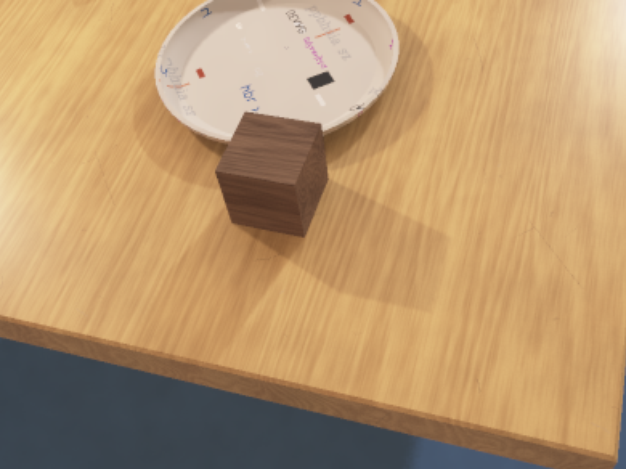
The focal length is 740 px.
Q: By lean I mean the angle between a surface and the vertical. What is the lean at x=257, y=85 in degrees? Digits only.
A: 90
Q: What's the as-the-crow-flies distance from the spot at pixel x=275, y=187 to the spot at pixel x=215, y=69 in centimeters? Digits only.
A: 16
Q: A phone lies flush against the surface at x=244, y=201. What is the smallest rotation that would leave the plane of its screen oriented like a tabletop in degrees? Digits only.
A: 90
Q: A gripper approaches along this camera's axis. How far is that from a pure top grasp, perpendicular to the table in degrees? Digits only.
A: 38
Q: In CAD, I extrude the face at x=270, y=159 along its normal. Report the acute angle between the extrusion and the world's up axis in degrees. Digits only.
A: 0
